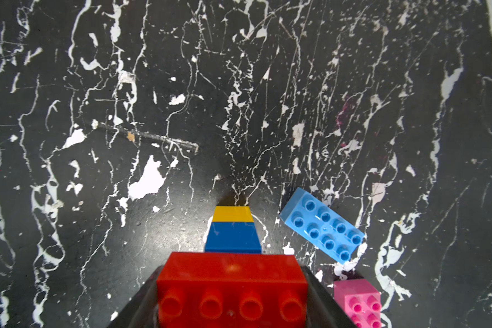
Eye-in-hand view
depth from camera for the pink brick near column 358, row 303
(in cm)
Answer:
16.2 cm
From the tips of the fingers, how far forward along the approach axis is the light blue brick near column 322, row 225 in cm?
Answer:
6.0 cm
The yellow brick near column 233, row 212 is how far from the camera in cm?
Answer:
15.8 cm
For the TCP to reach the red brick near column 229, row 268, what translation is needed in the TCP frame in cm?
Answer:
left 0.3 cm, up 1.2 cm and back 0.6 cm
To grab the pink brick near column 358, row 303, do I steer left or right?
Answer:
right
